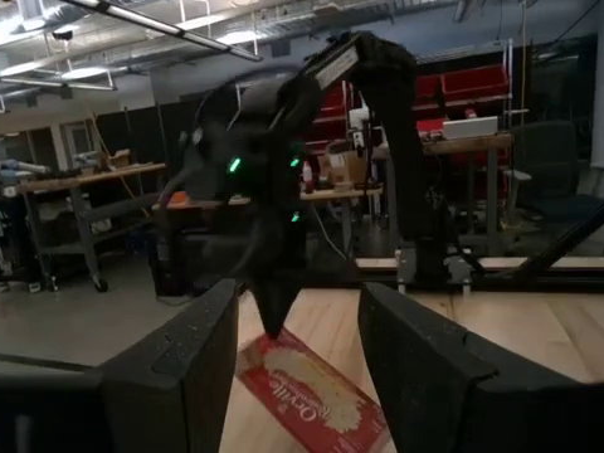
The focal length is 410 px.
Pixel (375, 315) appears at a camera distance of 0.09 metres.
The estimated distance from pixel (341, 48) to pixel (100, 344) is 2.63 metres.
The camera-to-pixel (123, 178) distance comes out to 4.08 metres.
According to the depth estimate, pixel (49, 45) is 4.88 metres from the camera.
